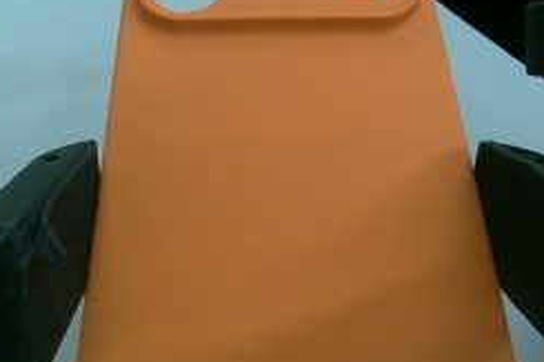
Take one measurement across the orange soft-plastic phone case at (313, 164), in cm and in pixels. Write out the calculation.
Physical size ≈ 6.8 cm
Edge pixels: (103, 164), (469, 164)
Size in the image = 469 - 103 = 366 px
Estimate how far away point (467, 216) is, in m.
0.085
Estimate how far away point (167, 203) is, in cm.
8.5
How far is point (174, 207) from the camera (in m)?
0.085
